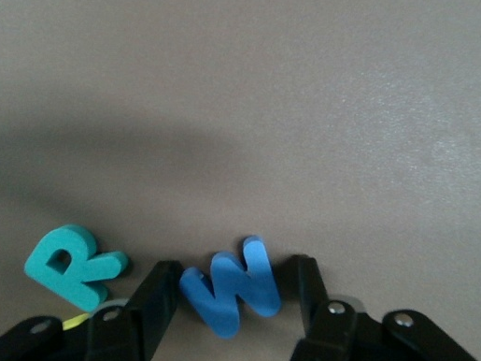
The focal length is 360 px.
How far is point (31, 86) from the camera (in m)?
0.15
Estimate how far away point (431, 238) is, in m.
0.16
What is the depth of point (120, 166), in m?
0.15
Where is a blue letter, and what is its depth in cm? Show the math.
Location: (214, 301)
Endpoints: (196, 309), (271, 271)
Size in the image = sqrt((271 - 196)^2 + (309 - 271)^2) = 84 px
True size ≈ 3.4 cm
Depth = focal length * true size / size in the image = 360 * 3.4 / 84 = 14.6 cm
